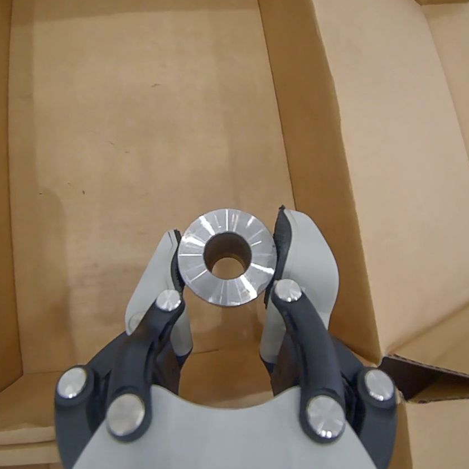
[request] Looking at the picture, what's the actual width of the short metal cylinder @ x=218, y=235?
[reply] around 4.0cm
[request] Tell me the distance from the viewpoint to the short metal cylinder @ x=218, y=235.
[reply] around 11.2cm
